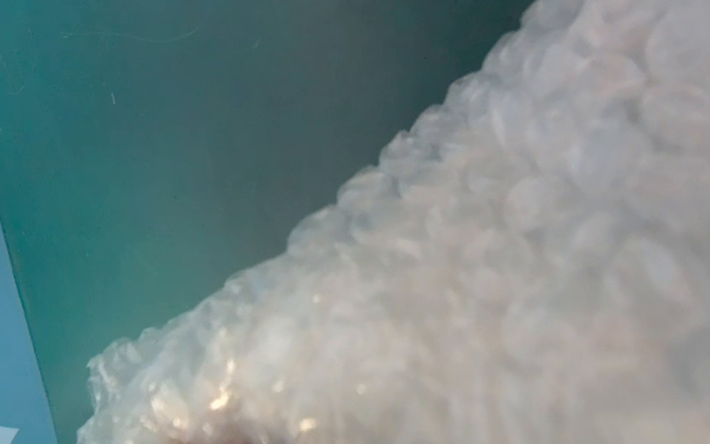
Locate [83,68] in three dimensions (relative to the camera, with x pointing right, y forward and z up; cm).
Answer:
(-14.5, 26.3, 7.7)

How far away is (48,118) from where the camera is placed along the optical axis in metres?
0.316

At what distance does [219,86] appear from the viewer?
0.188 m

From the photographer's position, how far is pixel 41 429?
0.537 m

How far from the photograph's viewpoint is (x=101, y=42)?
24.3 centimetres

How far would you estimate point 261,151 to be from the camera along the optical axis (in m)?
0.181

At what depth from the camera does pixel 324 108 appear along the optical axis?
157 millimetres

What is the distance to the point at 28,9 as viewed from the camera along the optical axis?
0.986 ft

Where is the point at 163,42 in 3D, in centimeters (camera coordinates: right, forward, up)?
(-8.1, 20.7, 7.1)

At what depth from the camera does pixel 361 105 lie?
14.7cm

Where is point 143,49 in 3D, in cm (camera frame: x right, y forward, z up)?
(-9.5, 21.8, 7.2)

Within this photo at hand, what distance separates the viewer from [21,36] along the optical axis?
0.319 metres

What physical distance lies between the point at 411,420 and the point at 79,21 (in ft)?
0.866
